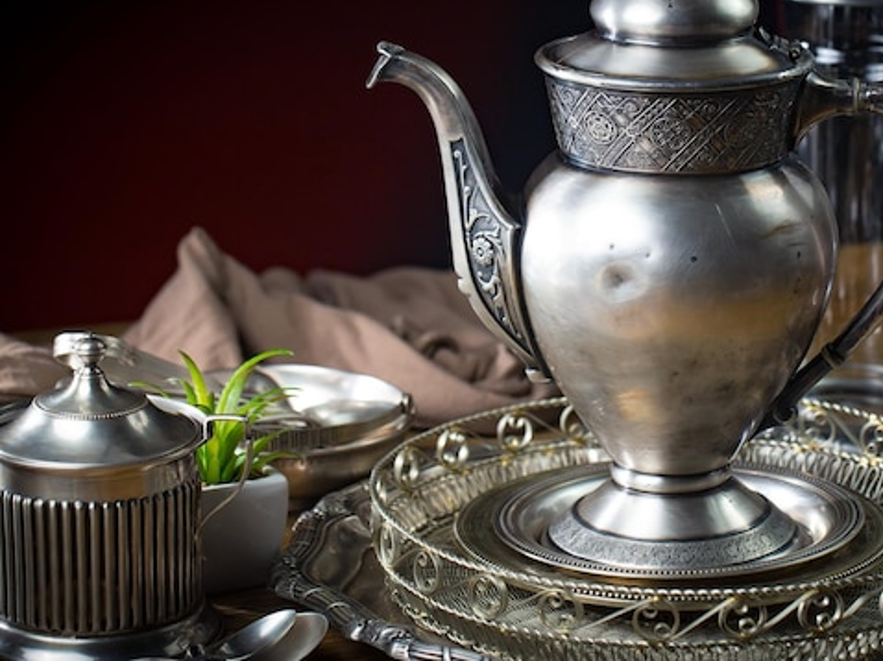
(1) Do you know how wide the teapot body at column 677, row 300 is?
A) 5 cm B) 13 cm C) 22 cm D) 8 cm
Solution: B)
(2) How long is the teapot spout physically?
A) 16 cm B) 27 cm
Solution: A)
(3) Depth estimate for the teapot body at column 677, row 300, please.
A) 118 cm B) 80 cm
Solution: A)
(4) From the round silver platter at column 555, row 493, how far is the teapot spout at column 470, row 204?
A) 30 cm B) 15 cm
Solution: B)
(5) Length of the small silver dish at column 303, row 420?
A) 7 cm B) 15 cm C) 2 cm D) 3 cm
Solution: B)
